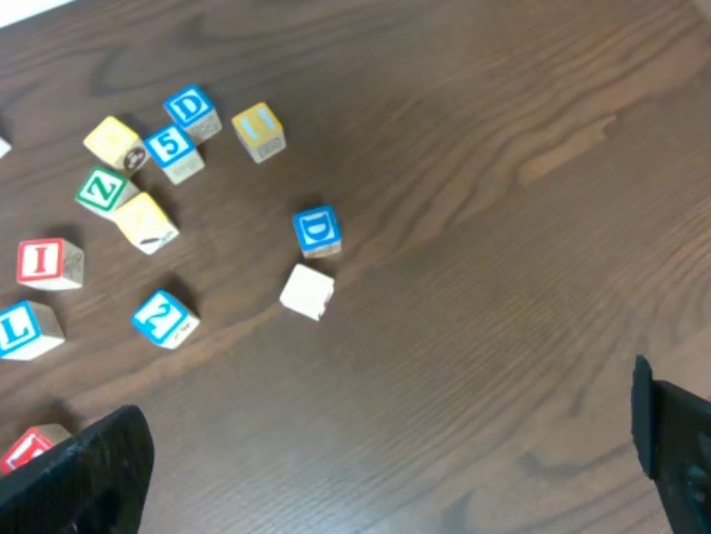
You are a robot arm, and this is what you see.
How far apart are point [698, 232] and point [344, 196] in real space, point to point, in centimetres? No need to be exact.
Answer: 32 cm.
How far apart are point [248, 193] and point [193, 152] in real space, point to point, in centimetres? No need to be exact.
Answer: 5 cm.
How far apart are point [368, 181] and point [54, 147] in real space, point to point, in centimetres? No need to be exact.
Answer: 27 cm.
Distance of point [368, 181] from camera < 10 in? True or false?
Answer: False.
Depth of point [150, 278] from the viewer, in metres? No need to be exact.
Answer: 0.39 m.
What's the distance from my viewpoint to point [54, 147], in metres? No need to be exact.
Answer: 0.42 m.
